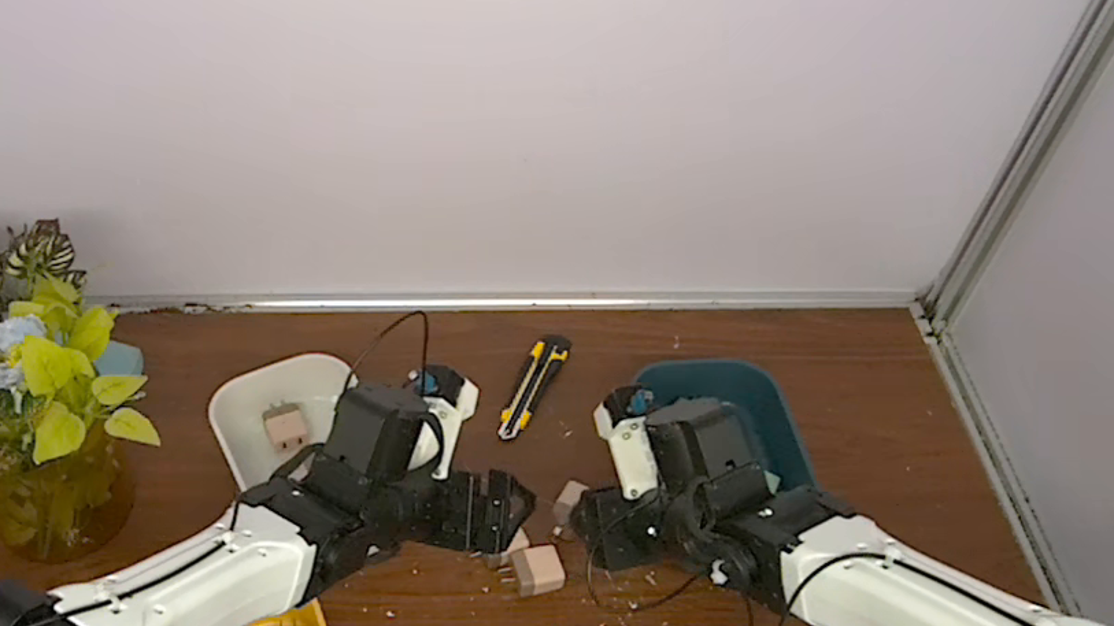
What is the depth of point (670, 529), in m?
0.75
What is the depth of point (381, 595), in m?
0.98
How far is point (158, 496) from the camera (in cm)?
104.7
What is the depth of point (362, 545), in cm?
69.8
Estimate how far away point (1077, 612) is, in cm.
101.6
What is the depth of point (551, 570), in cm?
96.9
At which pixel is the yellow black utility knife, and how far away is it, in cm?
(546, 356), 116.1 cm
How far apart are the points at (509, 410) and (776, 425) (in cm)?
28.4
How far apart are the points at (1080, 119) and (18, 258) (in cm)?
105.1
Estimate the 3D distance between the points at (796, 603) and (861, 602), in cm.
5.1
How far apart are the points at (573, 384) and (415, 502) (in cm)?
42.9
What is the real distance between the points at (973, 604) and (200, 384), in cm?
77.6
